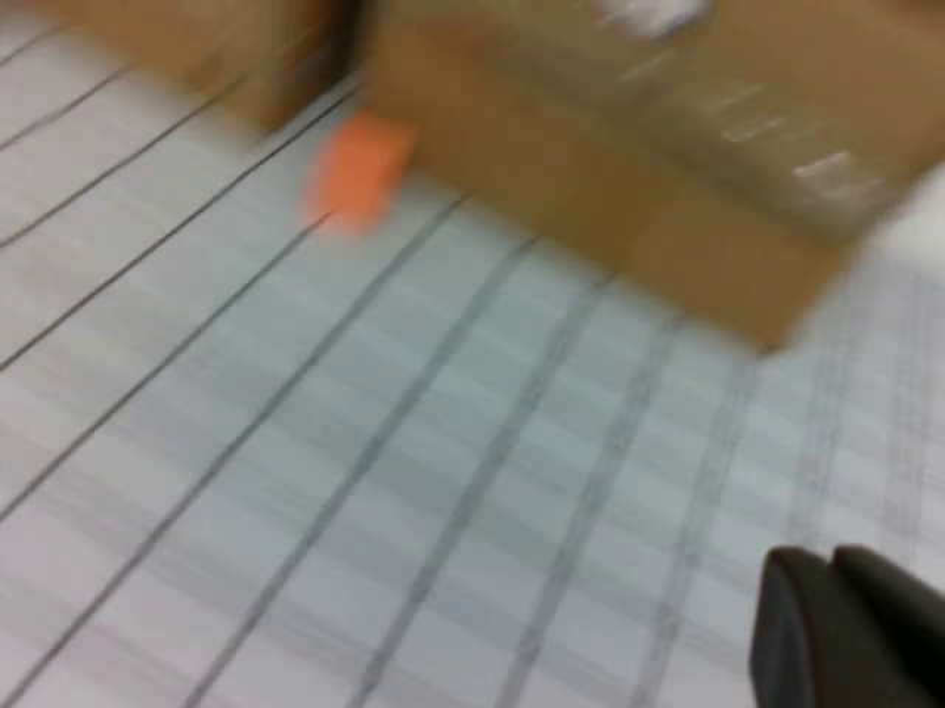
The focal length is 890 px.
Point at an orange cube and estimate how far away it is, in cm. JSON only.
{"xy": [359, 171], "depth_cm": 45.7}
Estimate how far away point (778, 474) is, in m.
0.445
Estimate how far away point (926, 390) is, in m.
0.524
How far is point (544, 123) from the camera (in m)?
0.443
